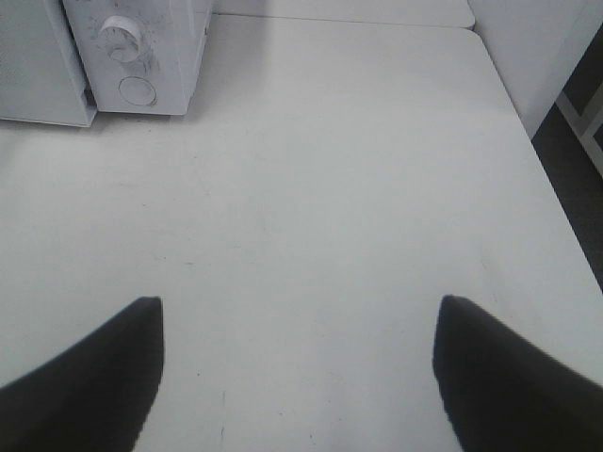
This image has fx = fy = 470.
The point at (348,113) and the point at (252,365): which one is nearer to the camera? Reply in plain English.

Going with the point at (252,365).

How far is the point at (310,242) to the point at (21,286)? Reply in plain English.

It comes to 0.244 m.

How far away does the point at (490,241) sit from the point where this was shot? Reply in plain English.

Somewhere near 0.450 m.

Taking depth into account, what's the distance between the point at (574,294) and the point at (117,375)? Reply in plain English.

They're about 0.432 m apart.

For the point at (117,375) and the point at (574,294), whose distance to the camera is larger? Reply in plain English.

That's the point at (574,294).

What depth does the camera see the point at (21,286) at? Reply in plain English.

I'd say 0.388 m.

Calculate the distance from the point at (490,241) to the point at (348,113). Reply in plain English.

Somewhere around 0.218 m.

